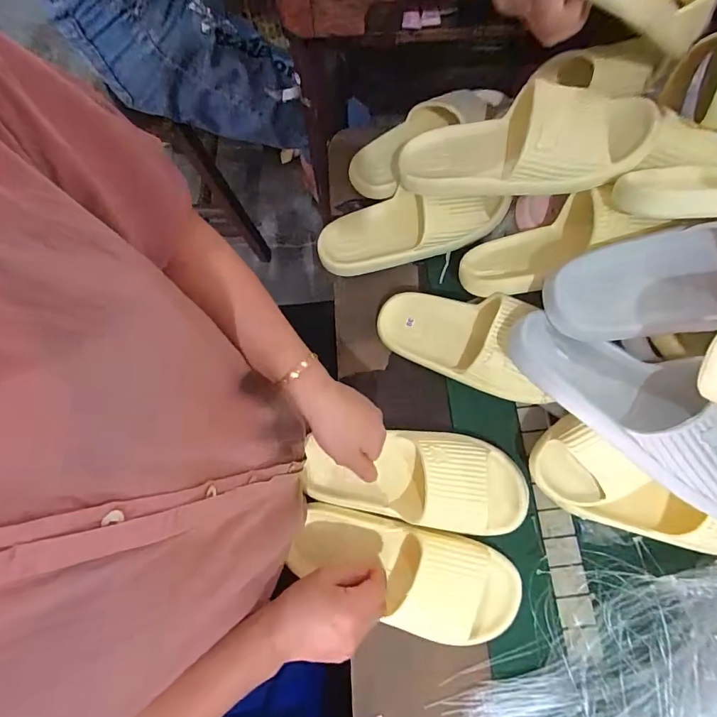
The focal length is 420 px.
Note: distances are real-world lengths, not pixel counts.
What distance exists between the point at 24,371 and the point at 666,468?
1.520 ft

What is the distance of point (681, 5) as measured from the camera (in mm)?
395

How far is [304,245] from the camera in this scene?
1162 mm

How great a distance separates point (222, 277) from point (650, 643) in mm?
565

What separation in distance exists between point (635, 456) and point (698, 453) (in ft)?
0.15

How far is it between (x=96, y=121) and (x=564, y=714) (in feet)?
2.12

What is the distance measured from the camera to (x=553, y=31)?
35.4 centimetres

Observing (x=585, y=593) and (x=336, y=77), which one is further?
(x=336, y=77)

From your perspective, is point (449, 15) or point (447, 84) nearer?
point (449, 15)

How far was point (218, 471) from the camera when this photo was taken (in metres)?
0.28

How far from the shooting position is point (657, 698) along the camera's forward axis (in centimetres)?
42.8

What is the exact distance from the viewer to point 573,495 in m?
0.47

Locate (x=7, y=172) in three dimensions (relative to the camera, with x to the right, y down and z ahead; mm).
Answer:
(-151, -80, 180)

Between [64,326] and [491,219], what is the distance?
1.648 ft

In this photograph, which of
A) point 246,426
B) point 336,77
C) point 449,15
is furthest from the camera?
point 336,77

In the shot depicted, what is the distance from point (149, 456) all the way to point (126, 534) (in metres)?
0.04

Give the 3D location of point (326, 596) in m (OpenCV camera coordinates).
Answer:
(-0.030, 0.222, 0.391)

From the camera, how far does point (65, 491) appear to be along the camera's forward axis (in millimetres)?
177

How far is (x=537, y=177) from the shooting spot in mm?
451

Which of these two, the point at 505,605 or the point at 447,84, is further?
the point at 447,84

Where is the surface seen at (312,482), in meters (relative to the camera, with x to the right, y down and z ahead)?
(-0.054, 0.144, 0.488)

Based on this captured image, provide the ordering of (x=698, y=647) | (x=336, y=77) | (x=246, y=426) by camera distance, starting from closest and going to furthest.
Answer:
1. (x=246, y=426)
2. (x=698, y=647)
3. (x=336, y=77)

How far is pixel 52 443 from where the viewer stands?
0.570 ft
